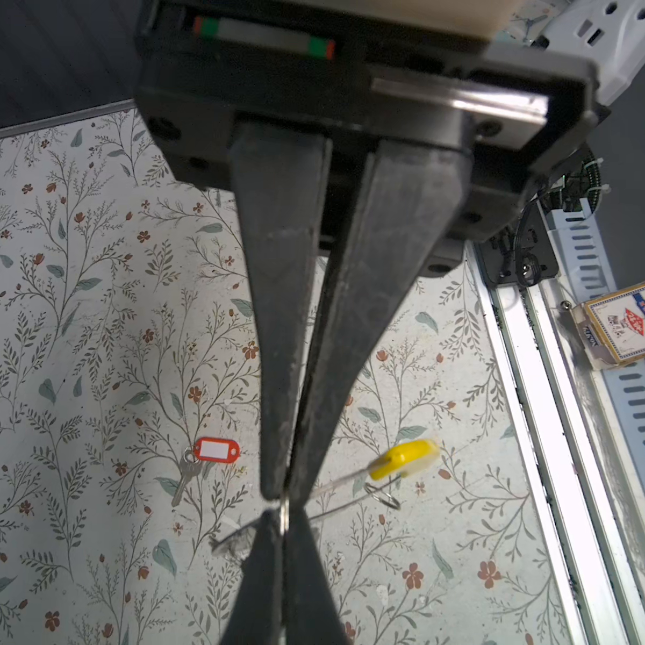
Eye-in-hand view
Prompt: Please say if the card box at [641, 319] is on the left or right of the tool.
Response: right

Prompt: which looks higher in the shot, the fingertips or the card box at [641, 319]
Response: the card box at [641, 319]

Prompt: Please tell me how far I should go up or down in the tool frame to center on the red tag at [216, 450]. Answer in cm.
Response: 19.2 cm down

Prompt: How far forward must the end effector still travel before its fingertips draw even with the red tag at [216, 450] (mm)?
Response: around 221 mm

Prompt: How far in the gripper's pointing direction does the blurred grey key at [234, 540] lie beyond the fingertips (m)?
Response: around 0.165 m

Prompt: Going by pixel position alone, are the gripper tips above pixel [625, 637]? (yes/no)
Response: yes

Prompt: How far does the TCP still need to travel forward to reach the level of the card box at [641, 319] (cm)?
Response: around 23.2 cm

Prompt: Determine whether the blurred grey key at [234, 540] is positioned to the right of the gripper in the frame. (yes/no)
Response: no

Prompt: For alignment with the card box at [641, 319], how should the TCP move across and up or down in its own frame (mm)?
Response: 334 mm right and 58 mm down

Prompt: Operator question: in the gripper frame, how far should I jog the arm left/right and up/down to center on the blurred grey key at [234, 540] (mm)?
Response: 43 mm left and 246 mm down

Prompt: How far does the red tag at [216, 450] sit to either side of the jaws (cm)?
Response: 6.3 cm left

